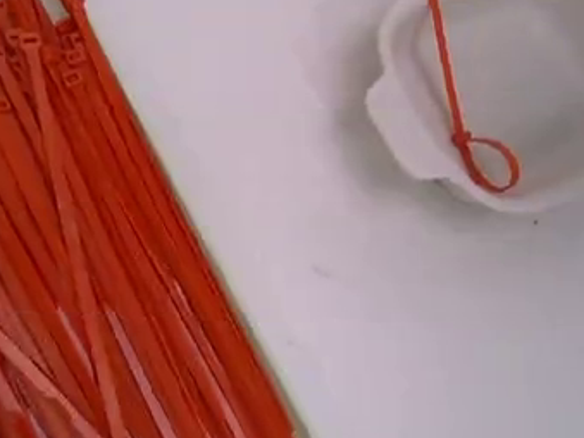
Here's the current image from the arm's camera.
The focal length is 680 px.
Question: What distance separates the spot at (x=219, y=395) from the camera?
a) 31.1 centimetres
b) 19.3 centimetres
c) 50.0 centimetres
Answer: a) 31.1 centimetres

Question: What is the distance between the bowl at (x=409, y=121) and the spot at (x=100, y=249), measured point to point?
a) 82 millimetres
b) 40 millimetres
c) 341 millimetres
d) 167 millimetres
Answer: d) 167 millimetres

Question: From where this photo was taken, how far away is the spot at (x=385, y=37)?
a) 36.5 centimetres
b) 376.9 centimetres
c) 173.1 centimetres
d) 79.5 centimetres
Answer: a) 36.5 centimetres

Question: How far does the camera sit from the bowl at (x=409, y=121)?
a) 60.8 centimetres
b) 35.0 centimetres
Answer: b) 35.0 centimetres

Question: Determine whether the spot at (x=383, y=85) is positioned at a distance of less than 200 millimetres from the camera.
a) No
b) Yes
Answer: a) No

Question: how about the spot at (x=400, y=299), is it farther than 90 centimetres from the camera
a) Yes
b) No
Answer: b) No

